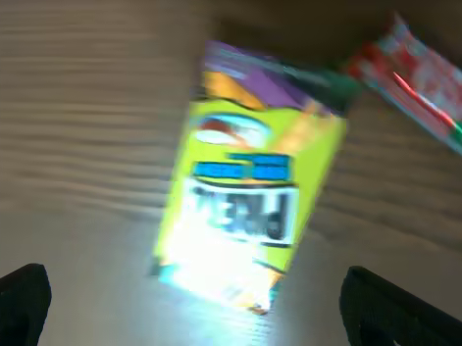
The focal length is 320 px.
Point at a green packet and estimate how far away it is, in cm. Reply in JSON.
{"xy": [264, 130], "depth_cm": 17.2}
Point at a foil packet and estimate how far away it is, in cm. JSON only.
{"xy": [449, 102], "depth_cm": 16.0}
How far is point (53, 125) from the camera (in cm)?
22.2
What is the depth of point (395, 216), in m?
0.195
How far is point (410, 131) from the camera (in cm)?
18.3
